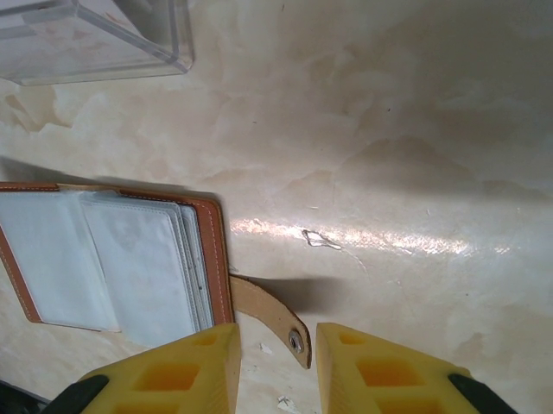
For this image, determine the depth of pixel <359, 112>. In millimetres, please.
117 mm

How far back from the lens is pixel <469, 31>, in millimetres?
97 mm

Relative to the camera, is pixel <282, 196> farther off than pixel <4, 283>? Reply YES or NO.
NO

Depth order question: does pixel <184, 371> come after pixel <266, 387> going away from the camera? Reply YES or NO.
NO

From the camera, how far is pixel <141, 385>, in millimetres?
64 mm

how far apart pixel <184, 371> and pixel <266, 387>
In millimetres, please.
146 mm

